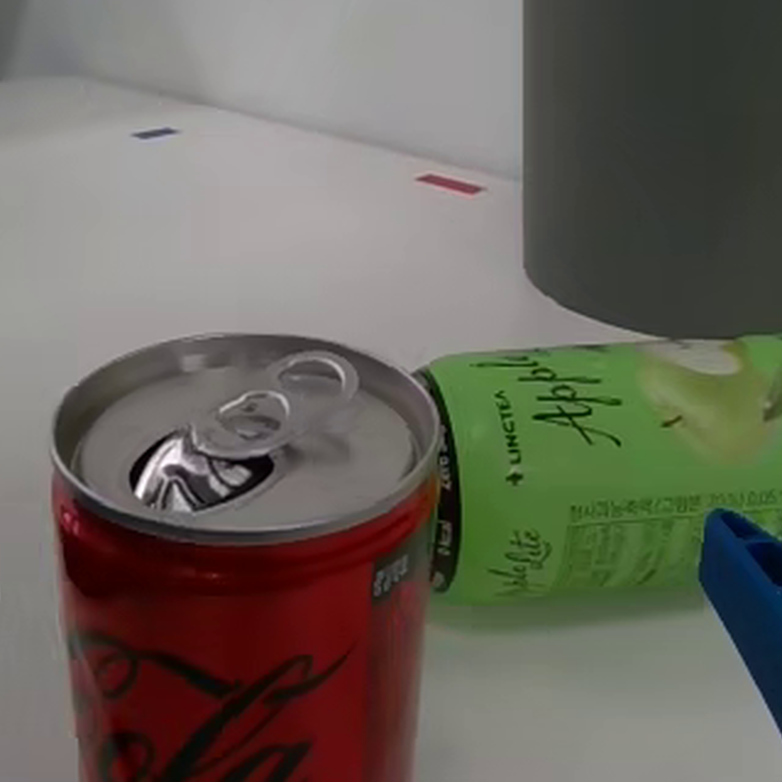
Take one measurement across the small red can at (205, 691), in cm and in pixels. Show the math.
Real size ≈ 4.8 cm
Endpoints: (72, 691), (419, 691)
Size in the image = 419 − 72 = 347 px
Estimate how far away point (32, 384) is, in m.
0.36
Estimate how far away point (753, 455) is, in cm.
23.0
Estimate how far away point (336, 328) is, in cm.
41.2
